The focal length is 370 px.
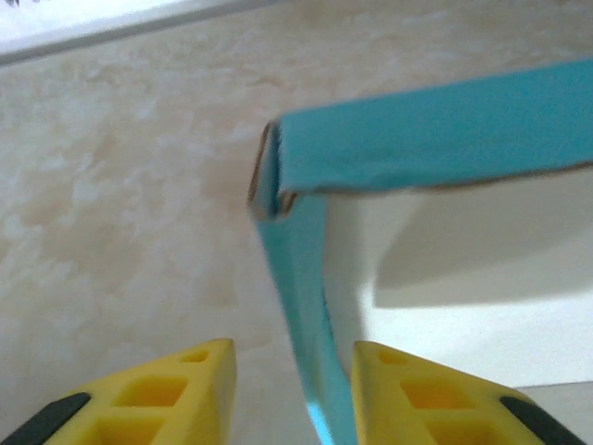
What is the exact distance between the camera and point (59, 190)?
0.836ft

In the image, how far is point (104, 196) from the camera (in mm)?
244

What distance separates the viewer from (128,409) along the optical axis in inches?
2.35

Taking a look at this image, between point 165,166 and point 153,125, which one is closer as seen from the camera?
point 165,166

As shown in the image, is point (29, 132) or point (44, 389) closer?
point (44, 389)

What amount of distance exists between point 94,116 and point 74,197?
0.085 meters

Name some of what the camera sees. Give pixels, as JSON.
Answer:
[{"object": "side wall", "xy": [310, 306]}]

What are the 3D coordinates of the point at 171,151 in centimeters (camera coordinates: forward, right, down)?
(25.4, -8.3, -5.2)

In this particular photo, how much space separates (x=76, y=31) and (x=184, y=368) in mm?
434

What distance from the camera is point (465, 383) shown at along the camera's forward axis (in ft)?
0.225

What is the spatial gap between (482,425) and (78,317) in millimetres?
204

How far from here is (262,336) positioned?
174mm

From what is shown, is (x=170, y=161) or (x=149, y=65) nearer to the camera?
(x=170, y=161)

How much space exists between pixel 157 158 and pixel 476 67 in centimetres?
22.7

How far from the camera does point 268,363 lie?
0.167m

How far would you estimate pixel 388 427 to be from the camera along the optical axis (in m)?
0.062

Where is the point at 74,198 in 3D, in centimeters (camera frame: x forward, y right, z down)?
(24.7, -14.8, -1.8)

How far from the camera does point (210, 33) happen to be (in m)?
0.330
